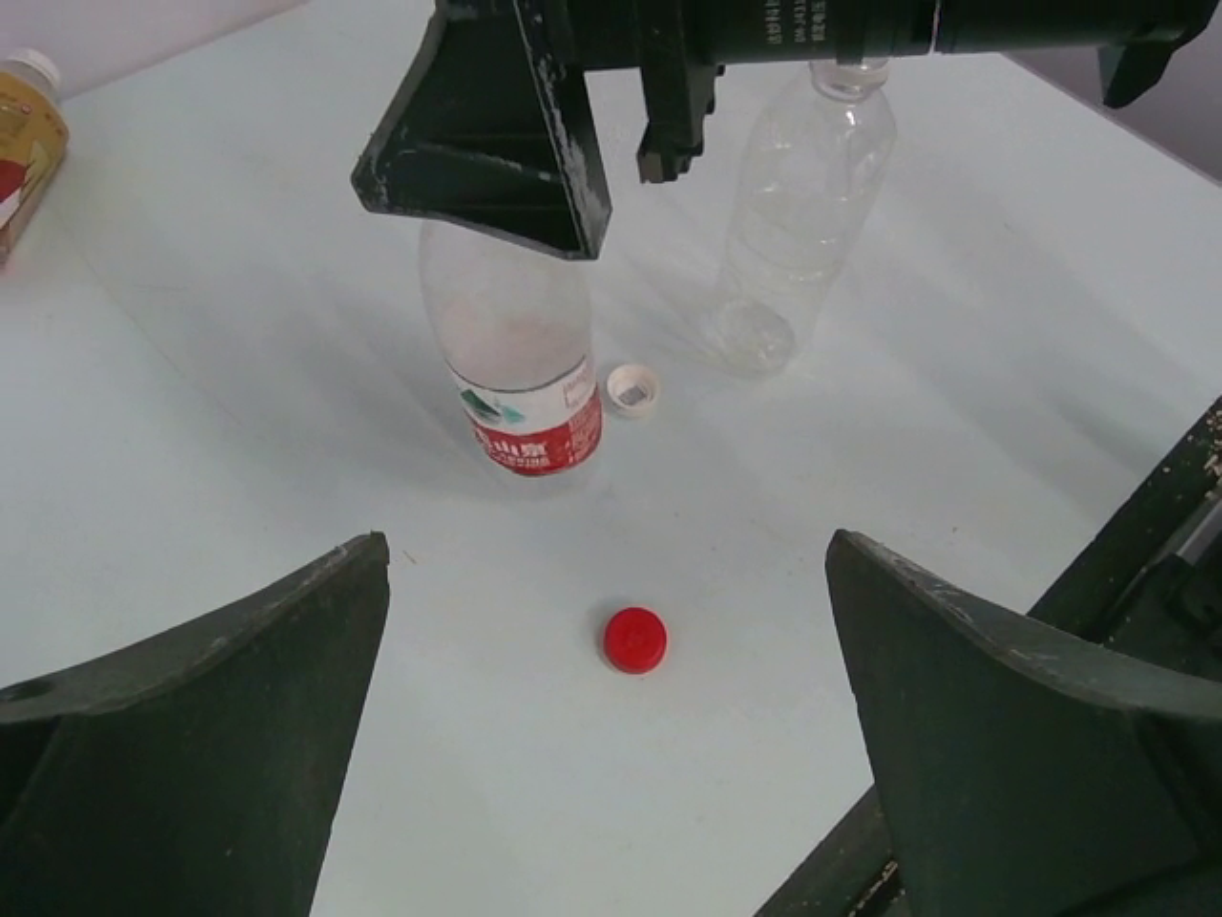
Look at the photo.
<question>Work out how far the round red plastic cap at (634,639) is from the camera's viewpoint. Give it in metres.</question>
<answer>0.374 m</answer>
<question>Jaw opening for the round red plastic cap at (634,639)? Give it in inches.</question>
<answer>1.3 in</answer>
